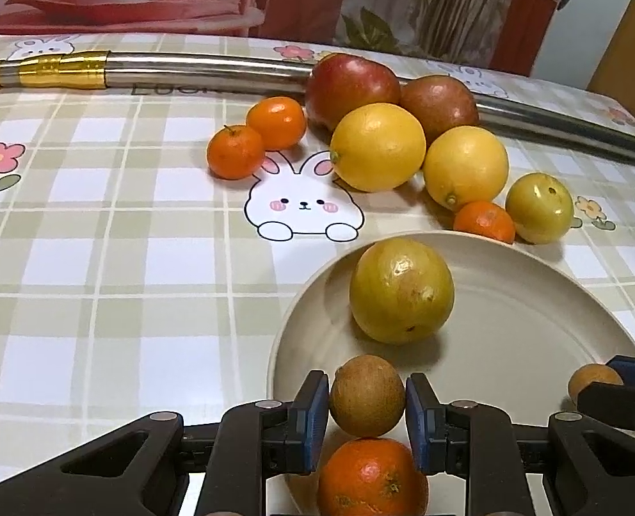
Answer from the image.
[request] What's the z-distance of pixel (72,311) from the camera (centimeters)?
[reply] approx. 20.3cm
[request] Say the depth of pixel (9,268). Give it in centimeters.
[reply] approx. 21.0cm
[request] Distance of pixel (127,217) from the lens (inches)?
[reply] approx. 9.9in
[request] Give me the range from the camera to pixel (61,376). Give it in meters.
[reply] approx. 0.180m
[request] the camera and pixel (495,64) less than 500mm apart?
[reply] no
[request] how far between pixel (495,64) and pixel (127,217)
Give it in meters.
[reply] approx. 0.733m
